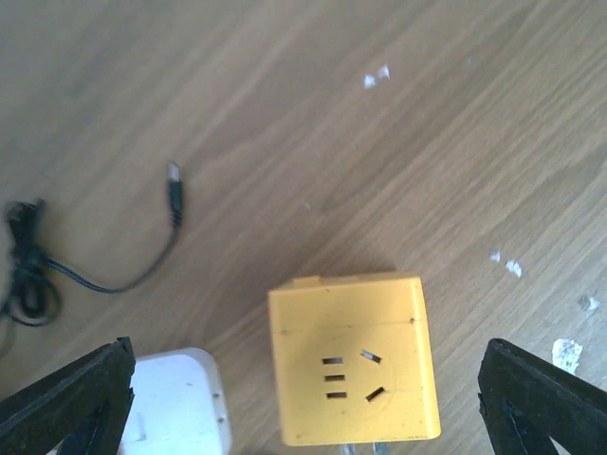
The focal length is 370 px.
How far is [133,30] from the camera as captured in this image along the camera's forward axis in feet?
0.731

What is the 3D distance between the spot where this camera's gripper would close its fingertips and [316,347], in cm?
4.5

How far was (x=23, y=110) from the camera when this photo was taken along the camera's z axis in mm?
229

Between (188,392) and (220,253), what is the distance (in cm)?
7.3

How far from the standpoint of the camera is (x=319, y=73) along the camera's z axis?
207 mm

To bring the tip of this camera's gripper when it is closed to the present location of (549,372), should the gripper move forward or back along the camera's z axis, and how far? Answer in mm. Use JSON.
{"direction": "back", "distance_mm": 25}

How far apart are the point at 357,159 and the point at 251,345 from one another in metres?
0.116

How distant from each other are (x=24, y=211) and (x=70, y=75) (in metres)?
0.088

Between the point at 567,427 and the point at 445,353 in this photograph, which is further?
the point at 445,353

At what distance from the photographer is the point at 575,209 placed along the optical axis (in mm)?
185

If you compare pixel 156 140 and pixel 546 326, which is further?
pixel 156 140

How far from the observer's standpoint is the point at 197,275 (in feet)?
0.683

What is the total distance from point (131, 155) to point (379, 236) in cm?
15.1

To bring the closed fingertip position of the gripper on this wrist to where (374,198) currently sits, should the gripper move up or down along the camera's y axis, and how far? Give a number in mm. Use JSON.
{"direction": "up", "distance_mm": 52}

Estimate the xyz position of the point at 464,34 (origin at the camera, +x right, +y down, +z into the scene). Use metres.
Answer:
(0.087, -0.106, 0.198)

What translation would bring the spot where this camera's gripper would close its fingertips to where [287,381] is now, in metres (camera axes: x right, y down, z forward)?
(-0.006, 0.022, 0.044)

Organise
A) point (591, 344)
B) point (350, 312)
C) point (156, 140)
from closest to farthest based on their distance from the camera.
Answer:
1. point (350, 312)
2. point (591, 344)
3. point (156, 140)

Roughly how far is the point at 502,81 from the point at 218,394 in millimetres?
222

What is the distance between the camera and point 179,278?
0.209 metres

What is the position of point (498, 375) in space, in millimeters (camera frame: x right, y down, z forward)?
(44, 33, 83)

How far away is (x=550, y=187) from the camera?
18.7 centimetres

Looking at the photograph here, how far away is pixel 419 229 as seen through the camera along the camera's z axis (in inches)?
7.66

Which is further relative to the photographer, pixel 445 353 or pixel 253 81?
pixel 253 81

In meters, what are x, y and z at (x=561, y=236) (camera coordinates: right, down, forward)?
(0.131, 0.003, 0.185)

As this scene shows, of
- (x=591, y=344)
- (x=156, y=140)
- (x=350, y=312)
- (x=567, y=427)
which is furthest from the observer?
(x=156, y=140)

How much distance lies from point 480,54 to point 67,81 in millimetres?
241

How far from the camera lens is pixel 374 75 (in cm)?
20.3
